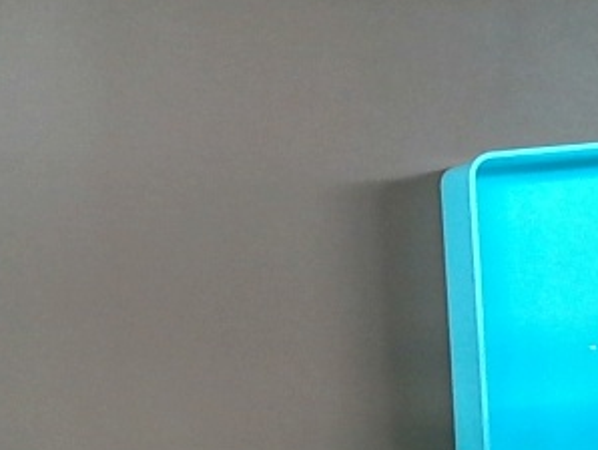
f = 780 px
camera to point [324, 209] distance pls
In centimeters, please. 58.9
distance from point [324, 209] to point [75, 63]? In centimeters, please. 21.3
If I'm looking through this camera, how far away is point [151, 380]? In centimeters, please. 58.4
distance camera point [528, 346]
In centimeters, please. 61.1
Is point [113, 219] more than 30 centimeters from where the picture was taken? yes
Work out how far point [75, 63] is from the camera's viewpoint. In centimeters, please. 56.4
